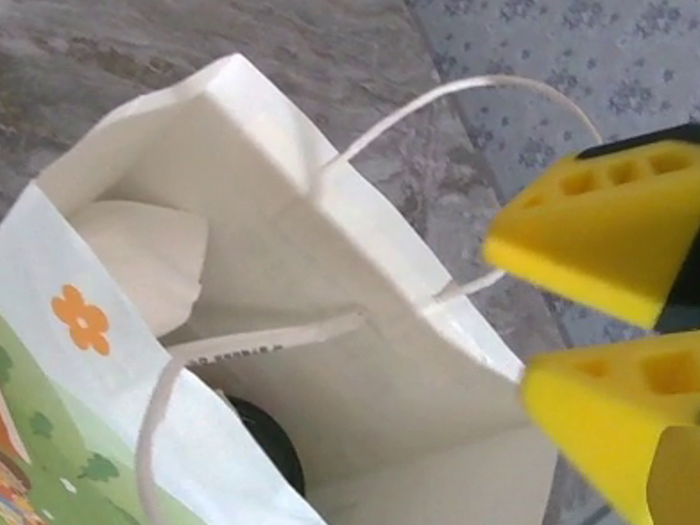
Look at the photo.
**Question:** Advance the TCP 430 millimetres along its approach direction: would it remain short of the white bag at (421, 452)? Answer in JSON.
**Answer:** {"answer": false}

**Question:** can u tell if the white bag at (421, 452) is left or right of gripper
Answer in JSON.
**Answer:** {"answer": "right"}

